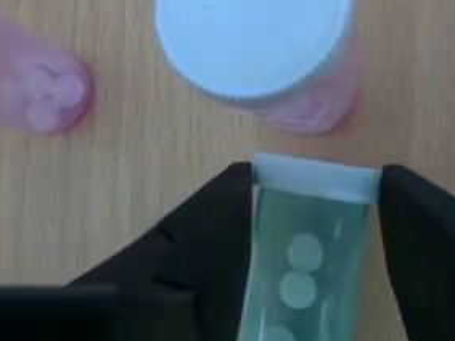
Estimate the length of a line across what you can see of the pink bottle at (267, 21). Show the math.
True size ≈ 2.6 cm
Edges: (156, 21), (352, 21)
Size in the image = 352 − 156 = 196 px
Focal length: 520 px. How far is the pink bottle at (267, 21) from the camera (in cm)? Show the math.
Depth = focal length × true size ÷ size in the image = 520 × 2.6 ÷ 196 = 6.9 cm
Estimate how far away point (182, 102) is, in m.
0.132
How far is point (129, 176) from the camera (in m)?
0.132
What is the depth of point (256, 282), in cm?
10.4
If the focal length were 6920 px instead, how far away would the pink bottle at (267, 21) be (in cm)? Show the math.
Depth = focal length × true size ÷ size in the image = 6920 × 2.6 ÷ 196 = 91.8 cm
